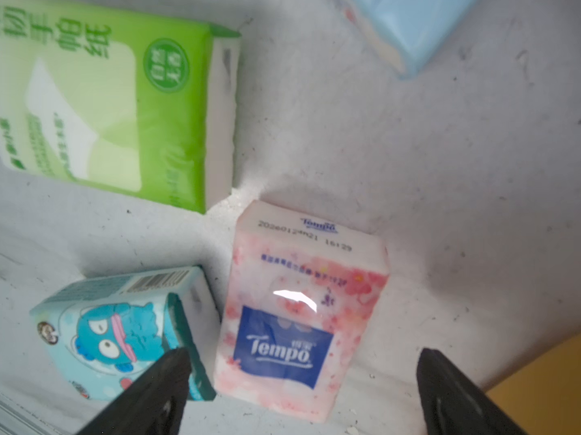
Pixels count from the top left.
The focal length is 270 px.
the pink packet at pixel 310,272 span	3 inches
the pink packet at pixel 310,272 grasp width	2 inches
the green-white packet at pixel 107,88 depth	3 inches
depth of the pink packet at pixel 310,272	3 inches
